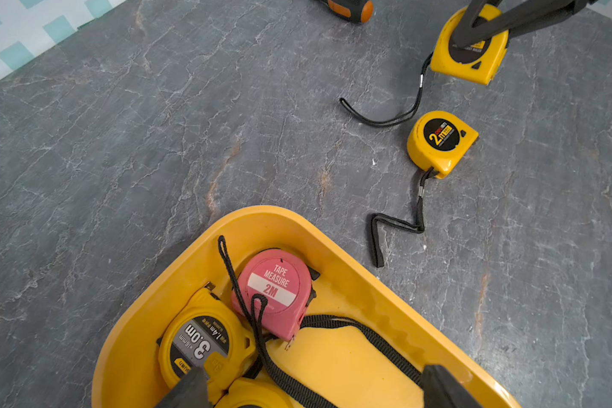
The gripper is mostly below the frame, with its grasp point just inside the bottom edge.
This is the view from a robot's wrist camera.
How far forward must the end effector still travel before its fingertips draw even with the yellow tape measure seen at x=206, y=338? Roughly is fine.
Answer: 81 millimetres along the approach axis.
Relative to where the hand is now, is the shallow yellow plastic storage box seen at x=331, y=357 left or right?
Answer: Should be right.
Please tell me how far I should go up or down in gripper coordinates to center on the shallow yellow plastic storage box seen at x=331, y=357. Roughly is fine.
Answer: The TCP, moving up or down in the tool frame to center on the shallow yellow plastic storage box seen at x=331, y=357, needs to go 100 millimetres down.
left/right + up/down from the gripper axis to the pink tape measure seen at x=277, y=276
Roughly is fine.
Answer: Aligning the claw with the pink tape measure seen at x=277, y=276 in the gripper's frame takes 26 millimetres to the left and 47 millimetres down.
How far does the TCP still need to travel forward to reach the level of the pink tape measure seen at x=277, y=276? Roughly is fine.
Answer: The pink tape measure seen at x=277, y=276 is 119 millimetres ahead.
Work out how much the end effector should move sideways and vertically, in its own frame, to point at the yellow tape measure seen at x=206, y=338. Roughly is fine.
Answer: Aligning the claw with the yellow tape measure seen at x=206, y=338 in the tool frame takes 73 millimetres to the left and 68 millimetres down.
